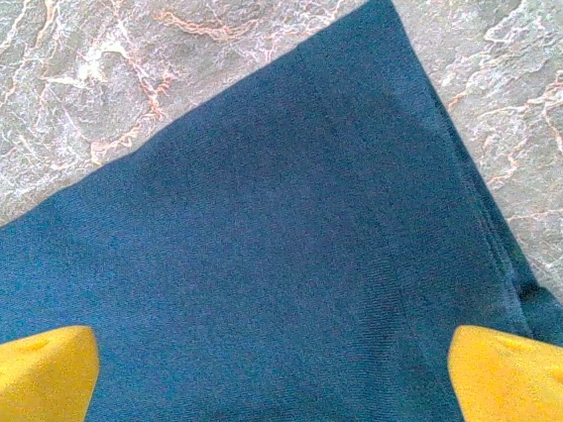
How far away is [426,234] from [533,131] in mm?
40

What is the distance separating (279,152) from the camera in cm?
12.0

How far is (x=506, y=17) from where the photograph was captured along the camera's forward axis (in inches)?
3.95

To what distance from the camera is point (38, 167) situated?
141mm

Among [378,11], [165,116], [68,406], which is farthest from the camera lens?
[165,116]

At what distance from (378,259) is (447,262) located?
2.0 cm

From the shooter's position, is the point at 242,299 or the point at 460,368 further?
the point at 242,299

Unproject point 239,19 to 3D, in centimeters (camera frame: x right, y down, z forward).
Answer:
(-1.3, -5.8, 11.4)

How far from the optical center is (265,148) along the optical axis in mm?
121

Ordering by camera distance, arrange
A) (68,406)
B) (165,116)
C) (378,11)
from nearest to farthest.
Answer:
(68,406) < (378,11) < (165,116)

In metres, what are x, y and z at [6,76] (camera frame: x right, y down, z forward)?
(-0.099, -0.048, 0.134)

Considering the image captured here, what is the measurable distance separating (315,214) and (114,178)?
0.070 metres

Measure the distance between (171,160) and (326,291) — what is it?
67 mm

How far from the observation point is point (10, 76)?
0.440ft

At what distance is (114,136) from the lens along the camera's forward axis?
0.430 feet

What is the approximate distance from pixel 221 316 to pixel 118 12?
0.107 m

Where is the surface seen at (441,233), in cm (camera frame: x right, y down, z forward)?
(4.7, 0.6, 11.4)

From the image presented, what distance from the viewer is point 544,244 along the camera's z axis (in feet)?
0.367

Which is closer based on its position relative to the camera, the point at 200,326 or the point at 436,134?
the point at 436,134

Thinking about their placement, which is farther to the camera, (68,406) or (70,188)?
(70,188)

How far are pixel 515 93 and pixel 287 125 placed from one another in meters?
0.063

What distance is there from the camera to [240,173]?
0.408ft

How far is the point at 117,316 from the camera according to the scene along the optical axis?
0.147 m
